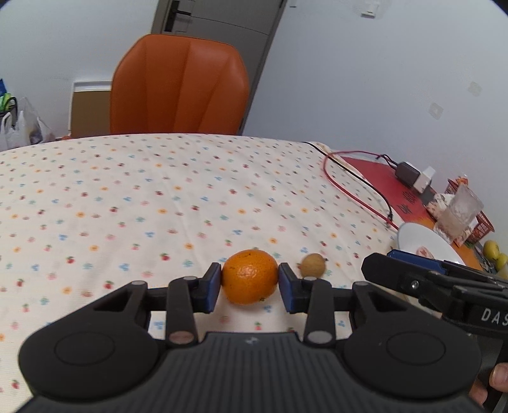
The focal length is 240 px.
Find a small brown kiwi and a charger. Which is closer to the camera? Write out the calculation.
Small brown kiwi: at (313, 265), depth ≈ 21.1 cm
Charger: at (413, 175), depth ≈ 52.2 cm
Compare the depths: 21.1 < 52.2
Answer: small brown kiwi
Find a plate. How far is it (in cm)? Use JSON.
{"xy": [419, 238], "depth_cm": 30.5}
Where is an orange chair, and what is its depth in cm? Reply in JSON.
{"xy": [179, 84], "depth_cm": 74.0}
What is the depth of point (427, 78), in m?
0.622
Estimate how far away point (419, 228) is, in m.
0.307
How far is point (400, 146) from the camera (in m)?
0.807
